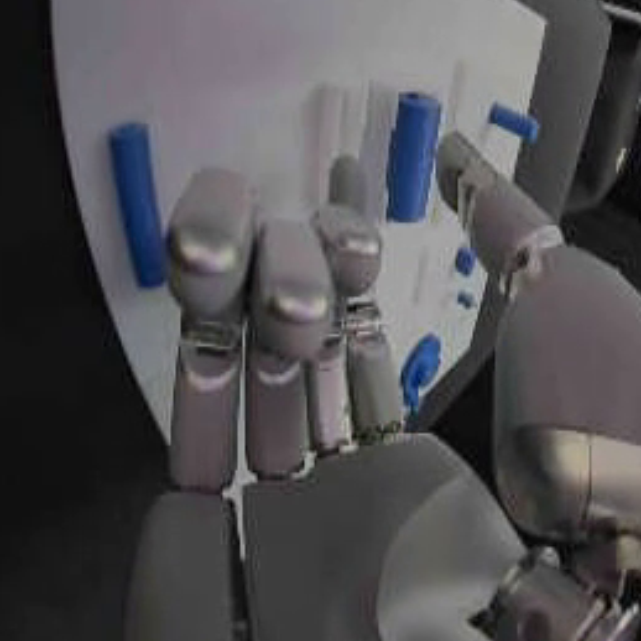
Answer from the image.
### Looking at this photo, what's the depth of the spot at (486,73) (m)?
0.198 meters

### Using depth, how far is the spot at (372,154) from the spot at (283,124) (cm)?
6.0 centimeters

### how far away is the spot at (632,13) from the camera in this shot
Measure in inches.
20.8 inches

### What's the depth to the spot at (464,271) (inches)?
11.7 inches

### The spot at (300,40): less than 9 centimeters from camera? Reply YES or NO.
NO

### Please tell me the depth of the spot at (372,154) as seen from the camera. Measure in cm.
17.7 centimeters

